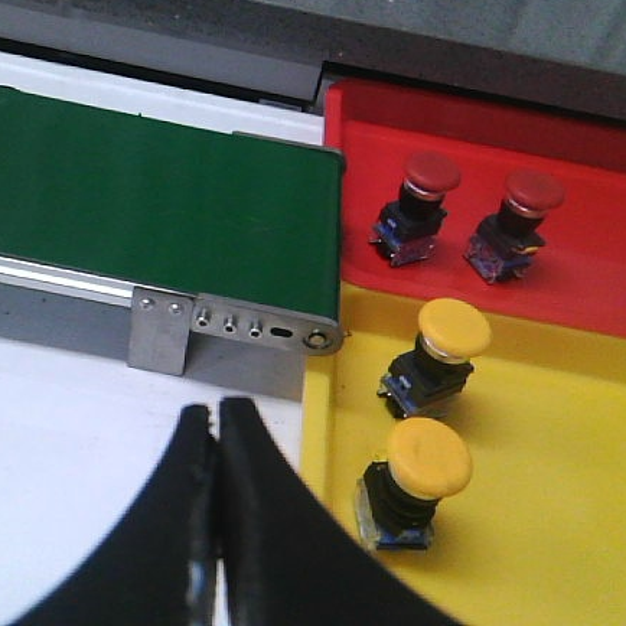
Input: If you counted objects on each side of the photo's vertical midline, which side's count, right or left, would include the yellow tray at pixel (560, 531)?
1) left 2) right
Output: 2
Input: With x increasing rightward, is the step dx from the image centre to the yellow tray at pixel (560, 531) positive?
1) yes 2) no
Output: 1
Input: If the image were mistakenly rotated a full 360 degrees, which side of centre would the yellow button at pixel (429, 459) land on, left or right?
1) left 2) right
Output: 2
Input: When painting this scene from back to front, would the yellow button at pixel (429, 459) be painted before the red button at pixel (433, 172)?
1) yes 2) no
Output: 2
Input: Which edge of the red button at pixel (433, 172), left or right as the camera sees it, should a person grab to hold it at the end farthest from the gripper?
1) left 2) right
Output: 2
